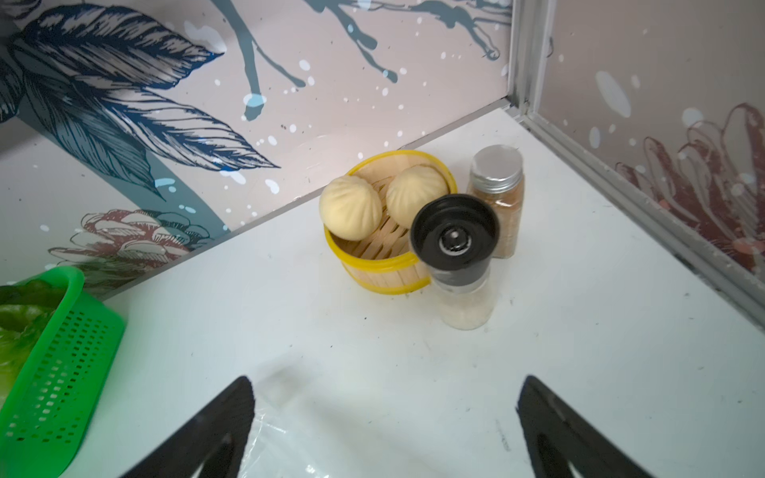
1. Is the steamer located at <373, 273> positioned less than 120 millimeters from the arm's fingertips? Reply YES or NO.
NO
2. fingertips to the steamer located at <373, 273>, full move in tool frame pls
Left by 13 millimeters, then down by 72 millimeters, then forward by 176 millimeters
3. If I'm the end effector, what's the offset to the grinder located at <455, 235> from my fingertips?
Right by 51 millimeters, then up by 0 millimeters, then forward by 114 millimeters
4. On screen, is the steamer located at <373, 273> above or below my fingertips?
Above
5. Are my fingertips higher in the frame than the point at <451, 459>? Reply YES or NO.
YES
